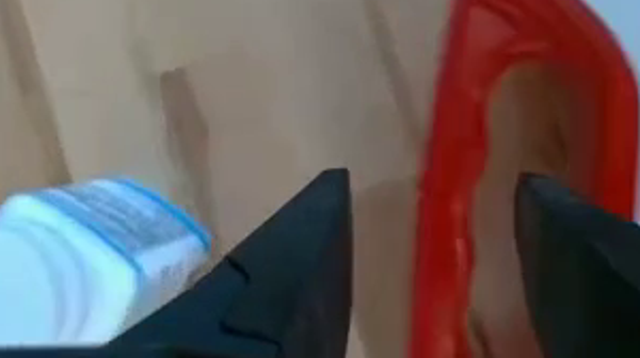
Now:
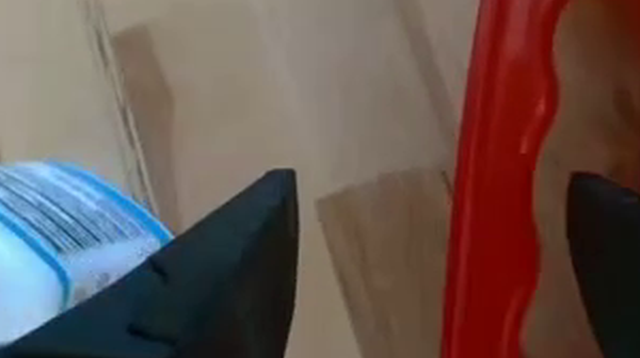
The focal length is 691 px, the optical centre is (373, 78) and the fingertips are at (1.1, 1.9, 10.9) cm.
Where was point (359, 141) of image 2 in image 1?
[351, 157]
